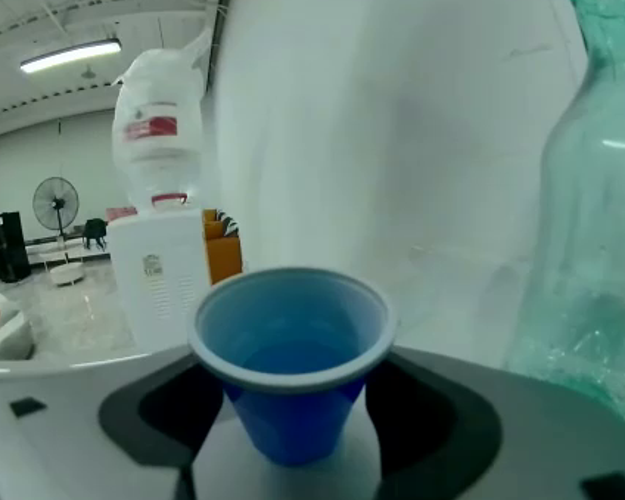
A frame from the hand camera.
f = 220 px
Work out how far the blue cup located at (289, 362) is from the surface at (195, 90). Roughly 30.8 inches.
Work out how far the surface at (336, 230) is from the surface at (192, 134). Roughly 20.8 inches.
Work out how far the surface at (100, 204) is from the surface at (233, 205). Roughly 131.0 inches.
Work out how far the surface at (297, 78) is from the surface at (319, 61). Roughly 4.8 inches.
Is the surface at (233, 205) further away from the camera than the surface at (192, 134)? Yes.
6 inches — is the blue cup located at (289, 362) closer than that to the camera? Yes.
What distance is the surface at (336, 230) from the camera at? Roughly 18.1 inches.
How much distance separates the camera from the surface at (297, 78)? Roughly 19.4 inches.
